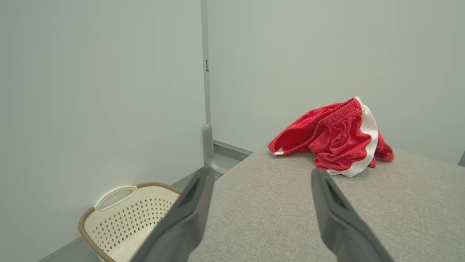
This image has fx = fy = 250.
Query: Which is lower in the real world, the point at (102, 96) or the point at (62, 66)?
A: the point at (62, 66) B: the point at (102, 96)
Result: B
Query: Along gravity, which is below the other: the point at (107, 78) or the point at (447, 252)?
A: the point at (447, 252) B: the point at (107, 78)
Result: A
